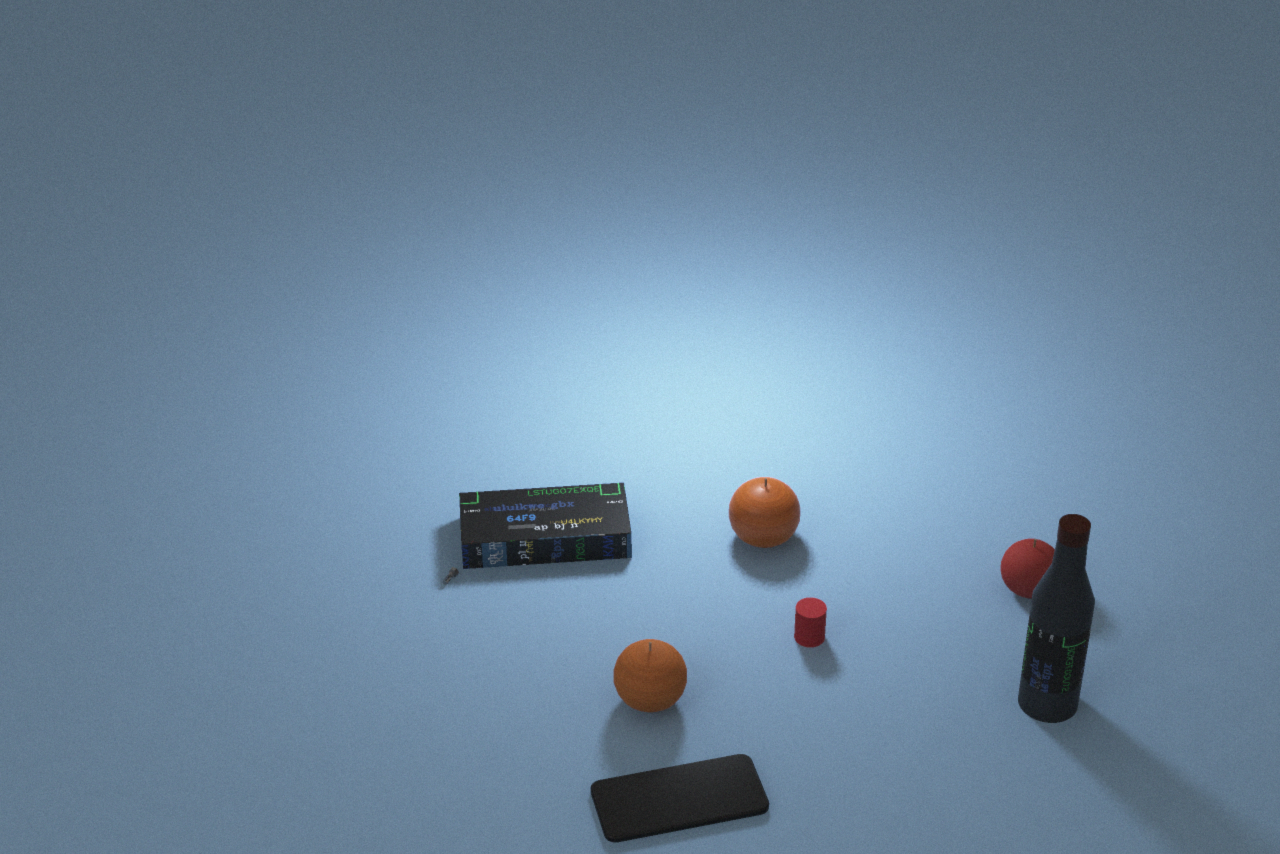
what depth is the box at (x=544, y=525) at
A: 1.09 meters B: 4.79 meters C: 2.29 meters D: 0.52 meters
C: 2.29 meters
What's the distance from my viewpoint to the bottle at (x=1059, y=628)?
A: 0.56 meters B: 0.86 meters C: 2.02 meters D: 1.32 meters
C: 2.02 meters
Is the spot at pixel (x=574, y=246) further back in the scene than the cylinder at (x=810, y=622)?
A: Yes B: No
A: Yes
